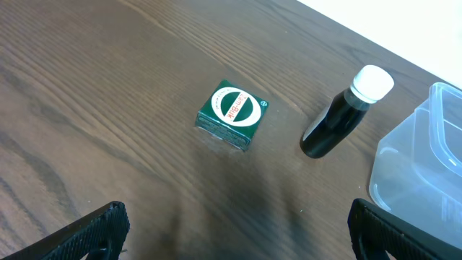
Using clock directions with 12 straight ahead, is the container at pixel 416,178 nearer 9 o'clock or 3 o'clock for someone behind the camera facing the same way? 3 o'clock
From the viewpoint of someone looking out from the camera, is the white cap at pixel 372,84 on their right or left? right
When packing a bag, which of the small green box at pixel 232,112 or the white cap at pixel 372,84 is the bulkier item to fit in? the small green box
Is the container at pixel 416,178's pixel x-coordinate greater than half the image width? yes
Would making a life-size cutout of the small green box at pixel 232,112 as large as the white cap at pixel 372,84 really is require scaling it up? no
